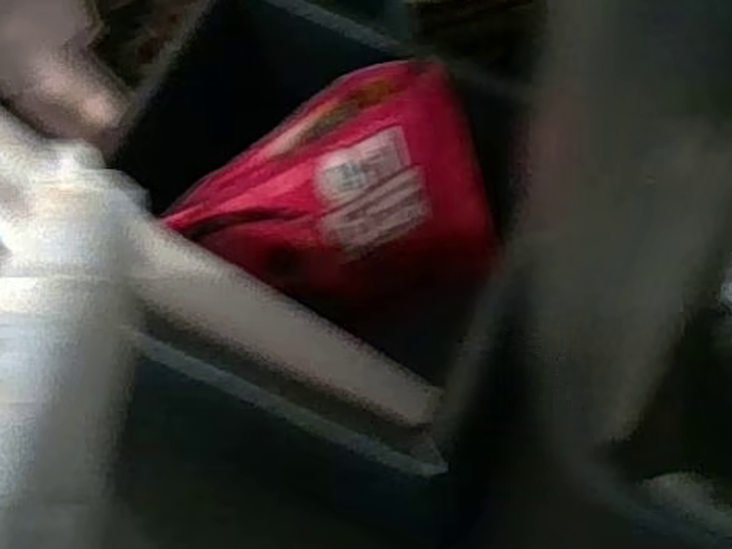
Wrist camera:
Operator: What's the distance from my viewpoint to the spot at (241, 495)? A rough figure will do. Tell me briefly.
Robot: It's about 22 centimetres away.
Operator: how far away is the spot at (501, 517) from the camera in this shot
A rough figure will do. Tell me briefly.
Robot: Approximately 20 centimetres.
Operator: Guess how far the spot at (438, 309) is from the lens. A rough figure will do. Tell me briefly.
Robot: It's 23 centimetres away.
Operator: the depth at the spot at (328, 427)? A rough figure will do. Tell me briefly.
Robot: Approximately 17 centimetres.
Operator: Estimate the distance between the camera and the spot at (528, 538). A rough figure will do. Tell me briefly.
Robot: Estimated at 20 centimetres.
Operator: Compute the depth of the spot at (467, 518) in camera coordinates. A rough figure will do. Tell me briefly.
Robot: 20 centimetres, roughly.
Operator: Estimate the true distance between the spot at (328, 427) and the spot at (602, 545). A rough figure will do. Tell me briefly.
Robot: approx 7 centimetres
